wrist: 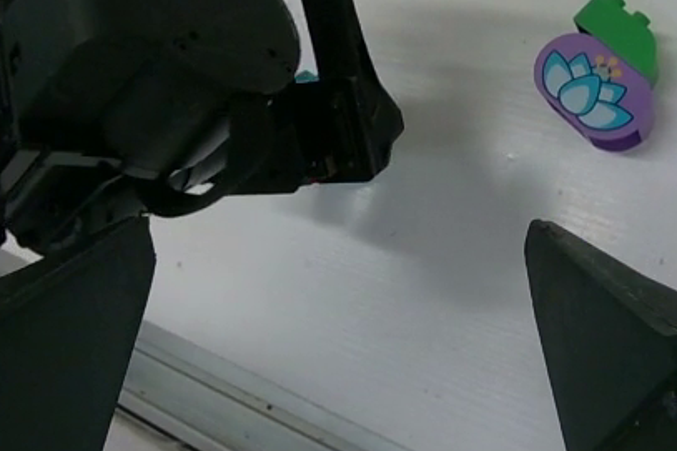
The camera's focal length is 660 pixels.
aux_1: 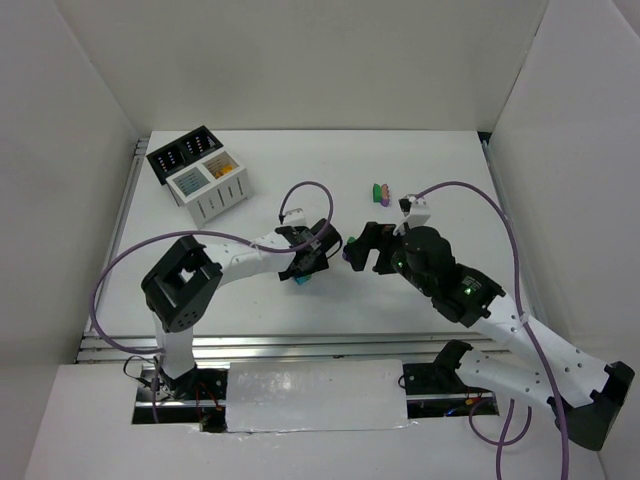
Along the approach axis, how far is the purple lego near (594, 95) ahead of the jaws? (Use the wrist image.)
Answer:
14.6cm
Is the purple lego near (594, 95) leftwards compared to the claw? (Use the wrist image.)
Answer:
No
